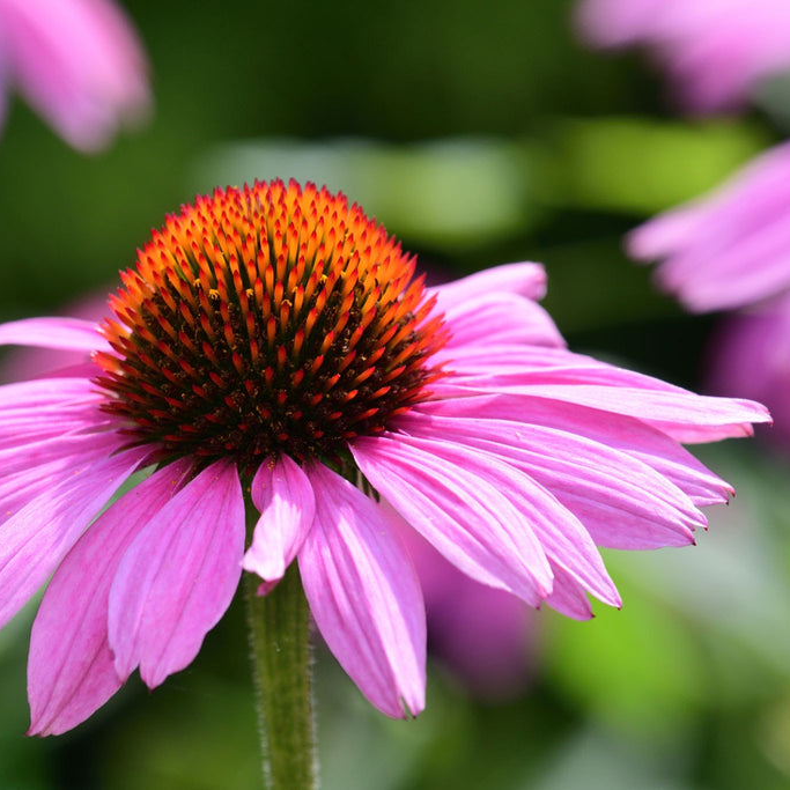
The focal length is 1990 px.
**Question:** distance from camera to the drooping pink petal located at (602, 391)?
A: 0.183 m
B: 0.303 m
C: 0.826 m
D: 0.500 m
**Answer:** A

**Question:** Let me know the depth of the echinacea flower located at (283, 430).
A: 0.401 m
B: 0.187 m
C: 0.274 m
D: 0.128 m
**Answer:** B

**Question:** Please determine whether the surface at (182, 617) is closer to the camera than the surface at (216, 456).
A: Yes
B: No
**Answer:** A

